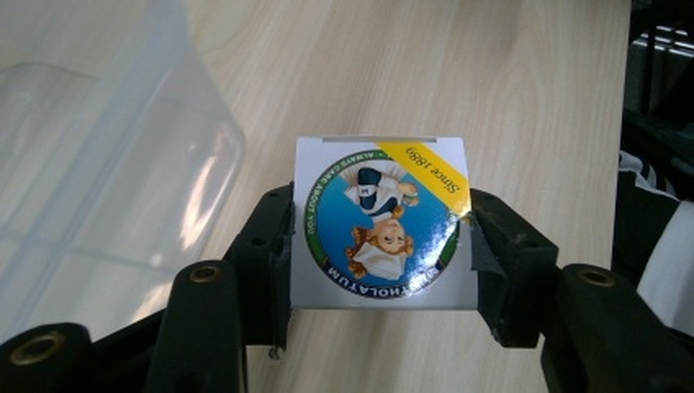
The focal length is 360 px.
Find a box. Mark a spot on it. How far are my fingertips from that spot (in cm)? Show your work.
Where the fingertips would meet: pixel (377, 220), depth ≈ 11.4 cm
Box: pixel (382, 254), depth ≈ 7.7 cm
Ahead = object depth - fingertip depth = 7.7 - 11.4 = -3.7 cm
Right of the fingertips ≈ -0.2 cm
Down from the fingertips ≈ 0.5 cm
Total distance = sqrt(ahead^2 + right^2 + down^2) = sqrt((-3.7)^2 + (-0.2)^2 + 0.5^2) = 3.7 cm
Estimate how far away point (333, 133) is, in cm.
20.9
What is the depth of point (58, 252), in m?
0.189
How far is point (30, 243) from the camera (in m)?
0.190
